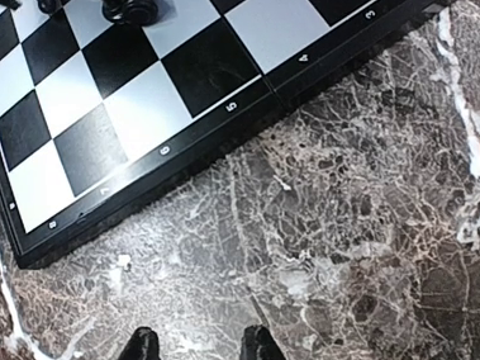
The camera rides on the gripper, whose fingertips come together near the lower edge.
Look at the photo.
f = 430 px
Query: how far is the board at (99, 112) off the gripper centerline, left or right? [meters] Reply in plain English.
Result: Measured left/right from the fingertips, the board at (99, 112) sits 0.045 m left.
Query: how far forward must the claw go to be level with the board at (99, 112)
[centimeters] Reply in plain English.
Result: For the fingertips to be even with the board at (99, 112), the arm must advance 11.0 cm.
